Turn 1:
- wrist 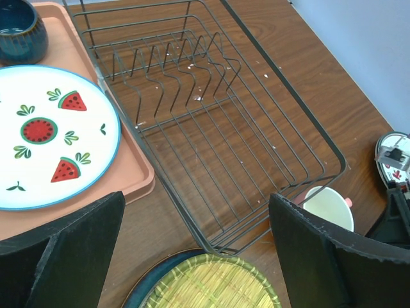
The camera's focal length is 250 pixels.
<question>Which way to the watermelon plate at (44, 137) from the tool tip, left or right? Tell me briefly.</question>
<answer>From what I can see, left.</answer>
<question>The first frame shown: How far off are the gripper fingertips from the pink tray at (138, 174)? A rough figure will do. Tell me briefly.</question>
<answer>Roughly 23 cm.</answer>
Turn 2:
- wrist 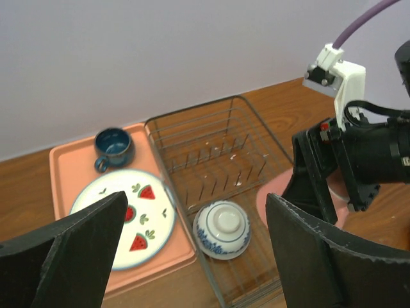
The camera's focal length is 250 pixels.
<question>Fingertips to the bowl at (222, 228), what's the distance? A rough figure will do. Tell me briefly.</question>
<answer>Roughly 33 cm.</answer>
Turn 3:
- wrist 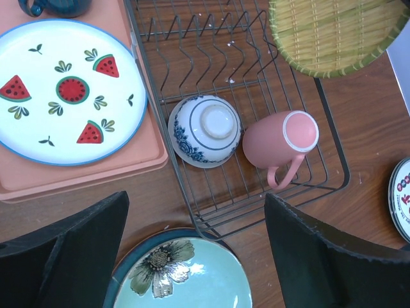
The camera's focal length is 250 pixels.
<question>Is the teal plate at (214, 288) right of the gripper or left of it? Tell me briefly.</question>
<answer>Going by the photo, right.</answer>
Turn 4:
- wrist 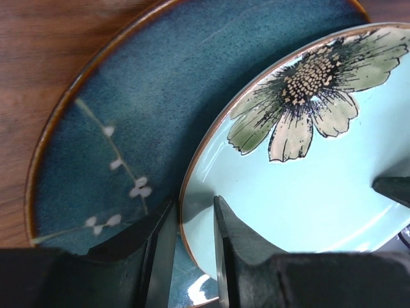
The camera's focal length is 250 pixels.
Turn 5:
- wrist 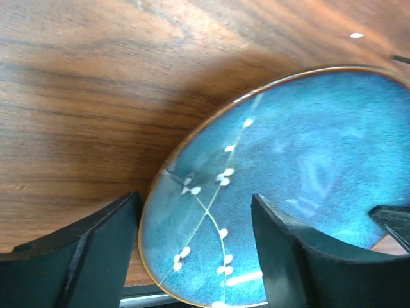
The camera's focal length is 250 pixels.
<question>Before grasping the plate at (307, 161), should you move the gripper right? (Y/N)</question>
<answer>Y.</answer>
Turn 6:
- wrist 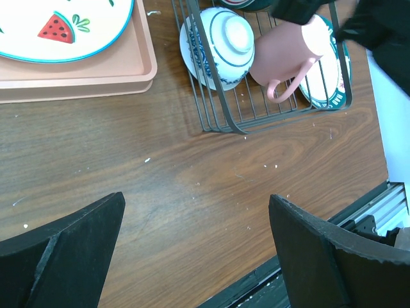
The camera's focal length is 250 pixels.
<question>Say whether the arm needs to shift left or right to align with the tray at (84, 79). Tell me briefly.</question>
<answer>Going by the photo, left.</answer>
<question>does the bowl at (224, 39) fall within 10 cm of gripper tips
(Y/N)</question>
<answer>N.</answer>
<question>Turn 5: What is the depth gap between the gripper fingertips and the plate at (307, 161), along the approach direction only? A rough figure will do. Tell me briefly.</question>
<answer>Roughly 4 cm.</answer>
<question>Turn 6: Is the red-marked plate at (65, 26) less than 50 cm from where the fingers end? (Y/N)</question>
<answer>Y.</answer>
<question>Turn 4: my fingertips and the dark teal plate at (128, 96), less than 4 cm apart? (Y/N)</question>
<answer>N.</answer>
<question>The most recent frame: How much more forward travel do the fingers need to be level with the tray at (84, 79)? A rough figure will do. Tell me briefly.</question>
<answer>16 cm from the fingertips.</answer>
